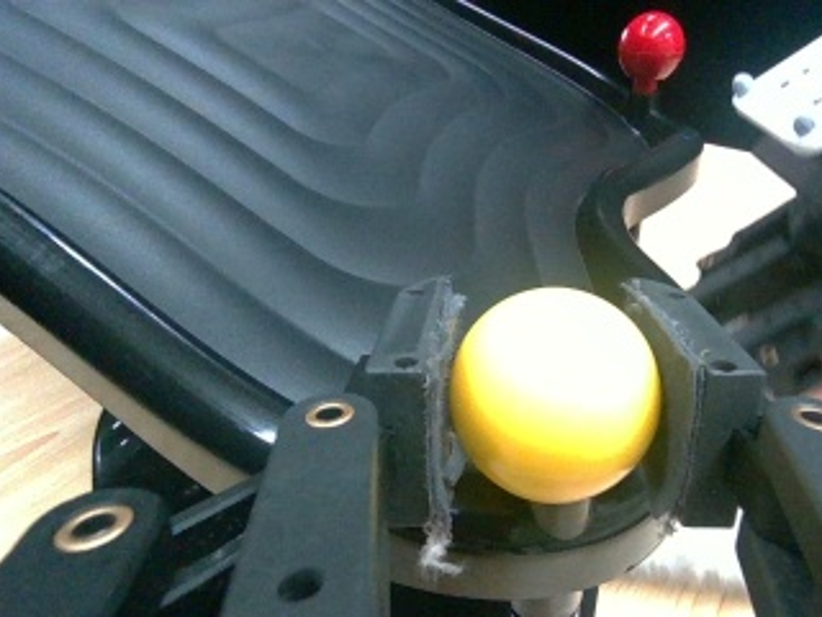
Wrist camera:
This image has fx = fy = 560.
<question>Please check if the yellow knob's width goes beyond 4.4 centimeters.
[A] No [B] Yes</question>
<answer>A</answer>
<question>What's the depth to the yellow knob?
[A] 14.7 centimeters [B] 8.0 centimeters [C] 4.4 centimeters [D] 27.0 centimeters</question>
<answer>B</answer>
